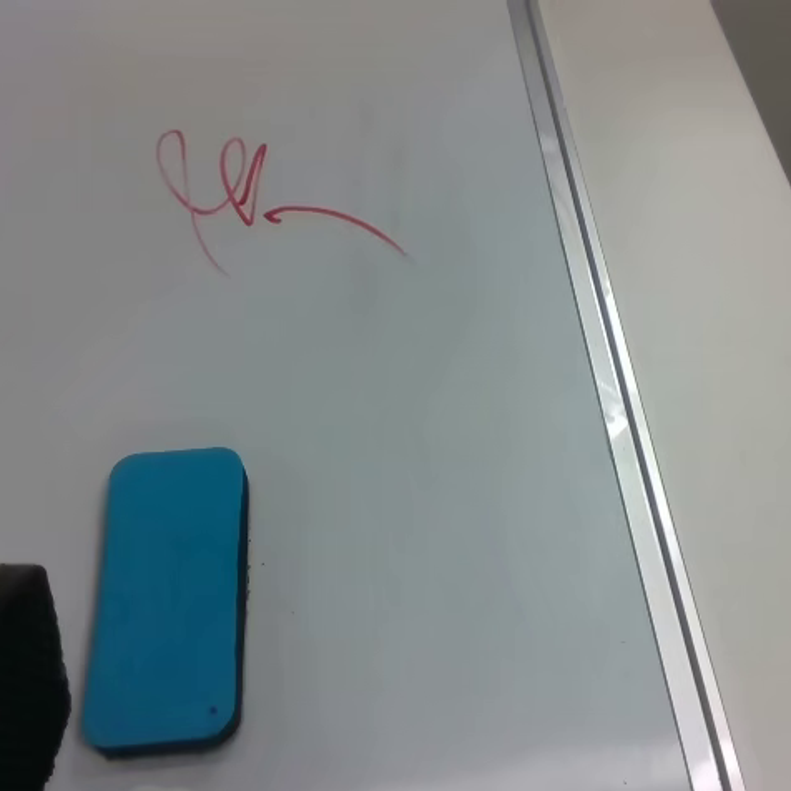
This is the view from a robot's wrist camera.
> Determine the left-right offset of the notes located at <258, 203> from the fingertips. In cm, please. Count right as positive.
-10.6
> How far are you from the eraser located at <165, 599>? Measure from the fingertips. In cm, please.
29.5
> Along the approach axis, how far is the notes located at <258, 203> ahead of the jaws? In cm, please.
42.9
